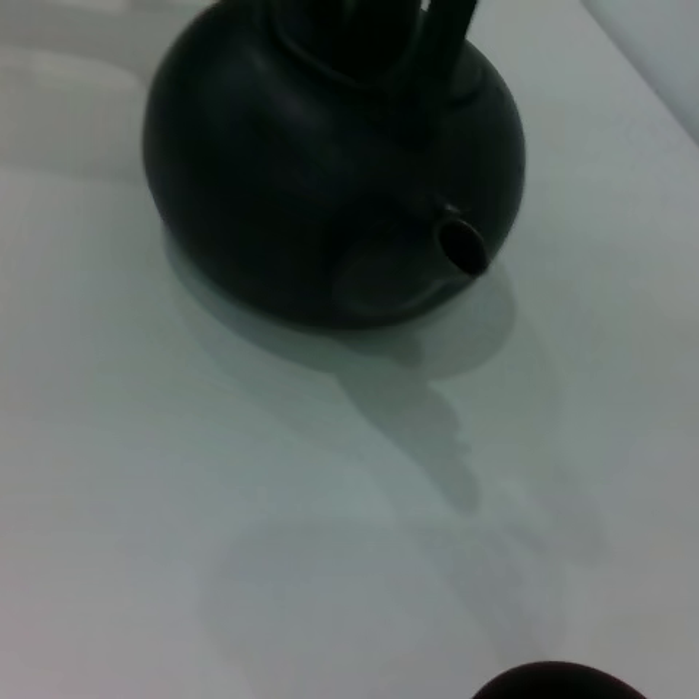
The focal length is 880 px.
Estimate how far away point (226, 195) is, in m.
0.256
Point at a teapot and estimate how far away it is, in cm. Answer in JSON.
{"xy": [305, 175], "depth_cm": 24.4}
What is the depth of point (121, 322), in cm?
28.7
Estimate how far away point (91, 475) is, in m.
0.244
